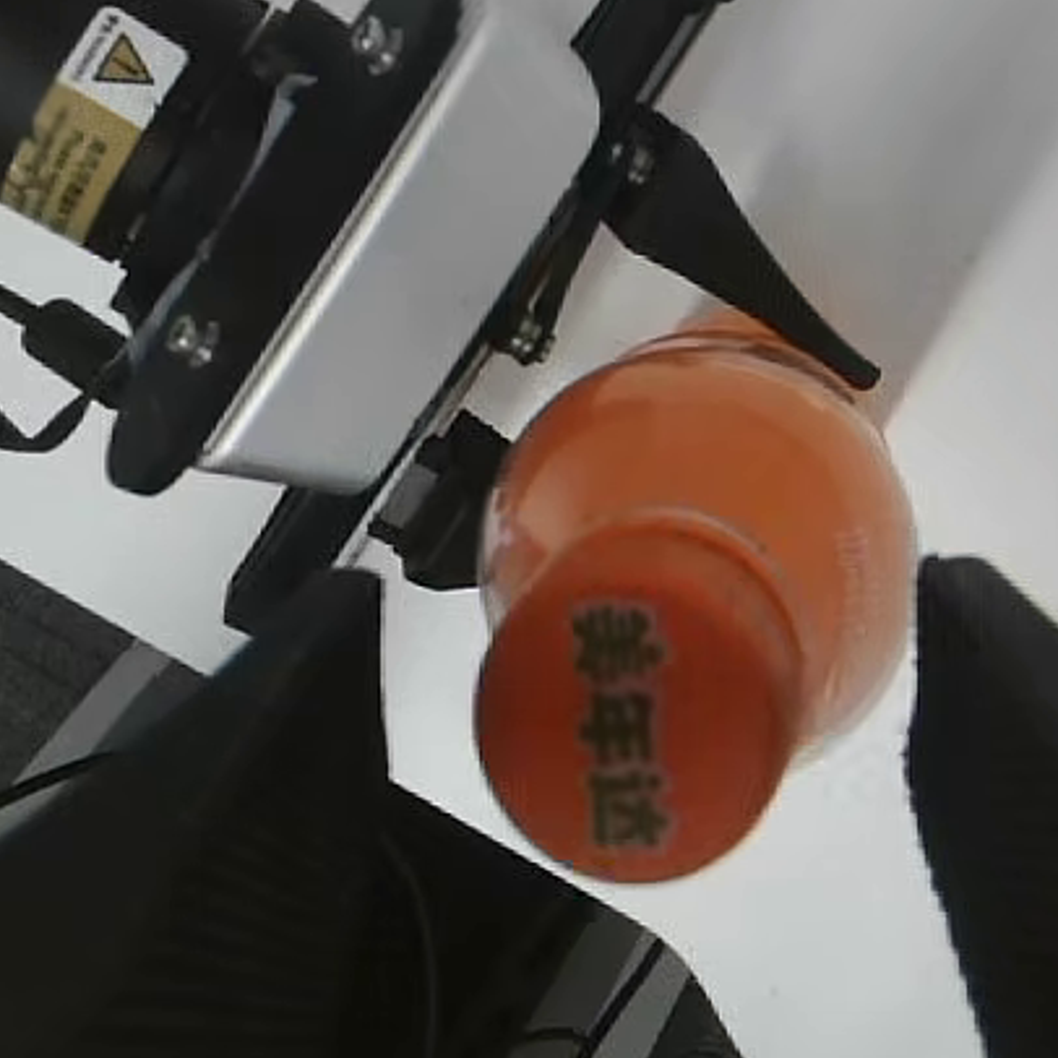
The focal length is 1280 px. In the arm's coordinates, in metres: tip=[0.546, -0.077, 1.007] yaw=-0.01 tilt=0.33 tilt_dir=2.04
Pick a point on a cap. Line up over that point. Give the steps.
Cap: at (637, 715)
Going straight down, the gripper lands at: (650, 663)
Offset right in the picture ≈ 0.000 m
Offset up in the picture ≈ -0.001 m
Picture right, in the arm's axes = (cos(yaw), sin(yaw)) = (cos(-0.01), sin(-0.01)) = (1.000, -0.010)
Picture up, in the arm's axes = (-sin(yaw), cos(yaw)) = (0.010, 1.000)
Move = offset right × picture right + offset up × picture up = 0.000 × (1.000, -0.010) + (-0.001) × (0.010, 1.000) = (0.000, -0.001) m
Goal = tip + move = (0.546, -0.077) + (0.000, -0.001) = (0.546, -0.078) m
Distance to move = √(0.000² + (-0.001)²) = 0.001 m
Lined up already (within 0.02 m)? 0.001 < 0.02, so yes
